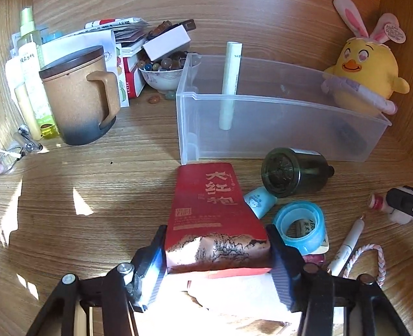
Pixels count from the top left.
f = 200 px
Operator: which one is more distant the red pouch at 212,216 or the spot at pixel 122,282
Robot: The red pouch at 212,216.
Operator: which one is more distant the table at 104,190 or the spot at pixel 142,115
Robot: The spot at pixel 142,115.
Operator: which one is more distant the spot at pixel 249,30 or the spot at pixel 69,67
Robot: The spot at pixel 249,30.
